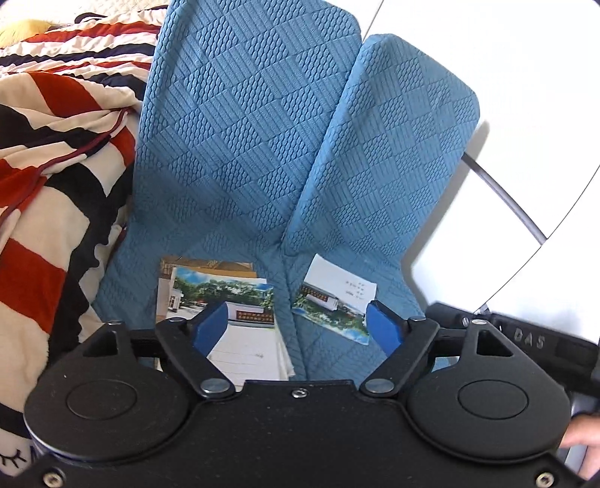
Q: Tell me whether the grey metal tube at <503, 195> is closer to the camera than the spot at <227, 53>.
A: no
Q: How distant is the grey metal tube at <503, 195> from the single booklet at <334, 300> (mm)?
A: about 501 mm
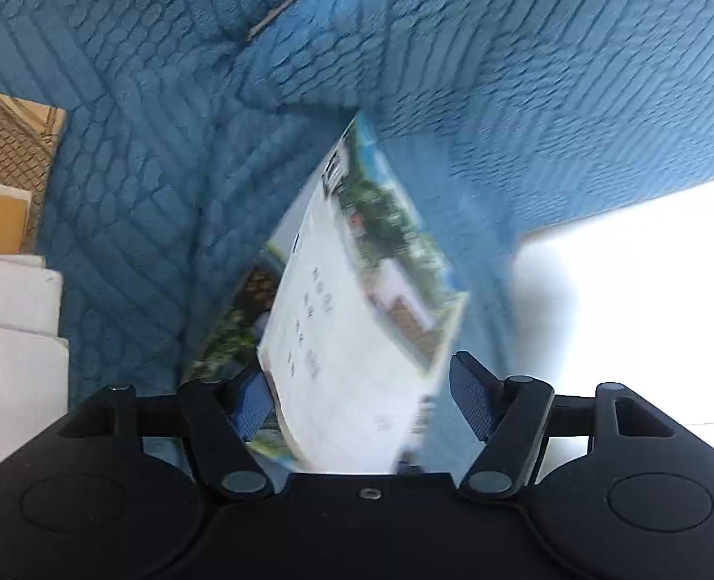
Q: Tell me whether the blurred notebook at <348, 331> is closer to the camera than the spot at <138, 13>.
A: no
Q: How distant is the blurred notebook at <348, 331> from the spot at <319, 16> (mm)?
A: about 165 mm
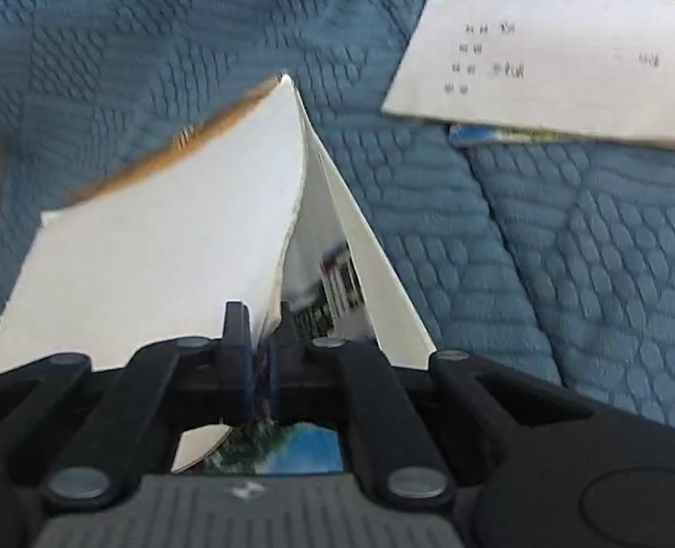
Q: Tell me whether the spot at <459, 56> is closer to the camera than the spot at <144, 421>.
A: no
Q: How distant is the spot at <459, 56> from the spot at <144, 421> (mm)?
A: about 290 mm
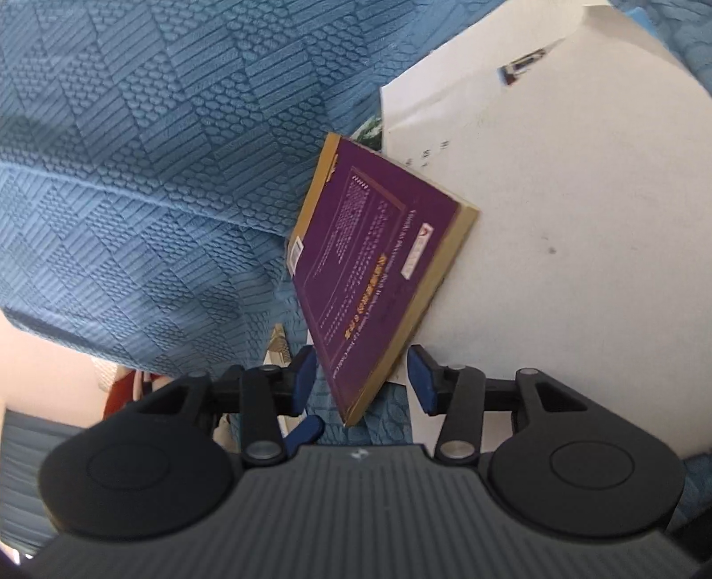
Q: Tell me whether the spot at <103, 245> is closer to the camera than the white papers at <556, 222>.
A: no
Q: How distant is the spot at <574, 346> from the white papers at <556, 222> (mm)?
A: about 50 mm
